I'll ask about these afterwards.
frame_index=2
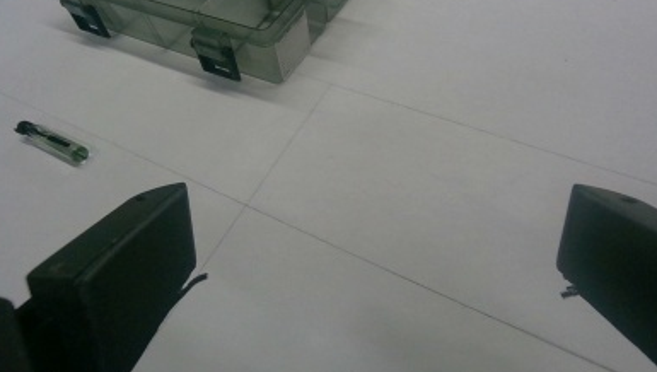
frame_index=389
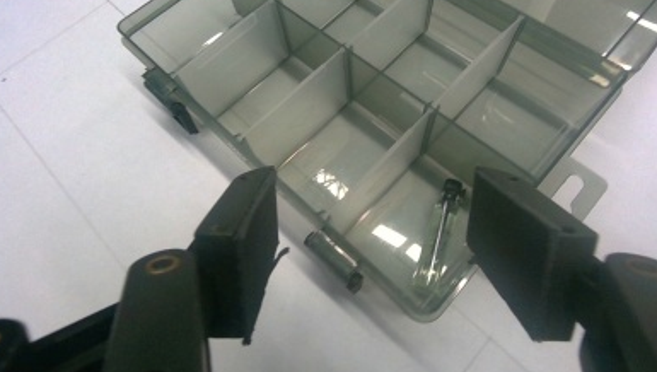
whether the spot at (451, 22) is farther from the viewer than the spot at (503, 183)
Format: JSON {"estimate": true}
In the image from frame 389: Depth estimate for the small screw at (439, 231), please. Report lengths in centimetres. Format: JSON {"estimate_cm": 17.0}
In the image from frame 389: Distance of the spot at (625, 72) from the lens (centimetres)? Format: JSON {"estimate_cm": 14.6}
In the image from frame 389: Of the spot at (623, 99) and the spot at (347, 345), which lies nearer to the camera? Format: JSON {"estimate": "spot at (347, 345)"}
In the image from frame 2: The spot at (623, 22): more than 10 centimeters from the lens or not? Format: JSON {"estimate": true}
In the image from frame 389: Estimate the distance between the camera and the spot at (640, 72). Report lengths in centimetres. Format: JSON {"estimate_cm": 19.1}
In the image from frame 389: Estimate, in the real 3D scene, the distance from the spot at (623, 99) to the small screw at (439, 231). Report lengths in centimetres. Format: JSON {"estimate_cm": 12.2}
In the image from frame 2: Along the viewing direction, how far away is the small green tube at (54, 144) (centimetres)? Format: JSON {"estimate_cm": 21.9}
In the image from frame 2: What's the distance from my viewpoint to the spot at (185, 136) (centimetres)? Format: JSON {"estimate_cm": 21.8}
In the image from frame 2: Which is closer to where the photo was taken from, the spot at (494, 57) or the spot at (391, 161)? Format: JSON {"estimate": "spot at (391, 161)"}
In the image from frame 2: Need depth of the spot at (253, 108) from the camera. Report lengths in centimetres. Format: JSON {"estimate_cm": 22.4}
